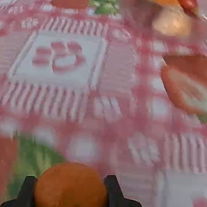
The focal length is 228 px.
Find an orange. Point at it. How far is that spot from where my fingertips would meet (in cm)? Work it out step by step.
Where the fingertips would meet: pixel (72, 185), depth ≈ 12.9 cm
Orange: pixel (70, 198), depth ≈ 9.2 cm
Ahead = object depth - fingertip depth = 9.2 - 12.9 = -3.7 cm
Right of the fingertips ≈ -0.1 cm
Down from the fingertips ≈ -0.5 cm
Straight-line distance = sqrt(ahead^2 + right^2 + down^2) = sqrt((-3.7)^2 + (-0.1)^2 + (-0.5)^2) = 3.7 cm
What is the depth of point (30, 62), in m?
0.19
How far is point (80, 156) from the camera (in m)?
0.14
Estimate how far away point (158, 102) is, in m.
0.16
